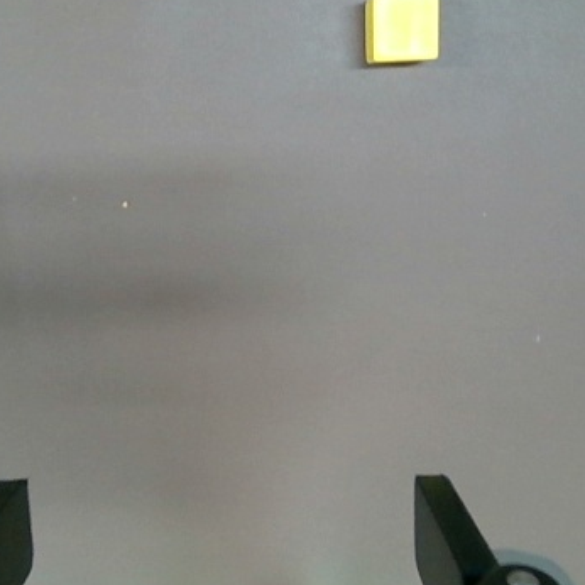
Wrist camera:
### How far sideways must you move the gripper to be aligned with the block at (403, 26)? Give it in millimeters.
117 millimeters right.

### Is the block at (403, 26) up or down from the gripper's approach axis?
Up.

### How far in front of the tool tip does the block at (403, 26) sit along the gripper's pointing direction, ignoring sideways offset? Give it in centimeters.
About 34.9 centimeters.

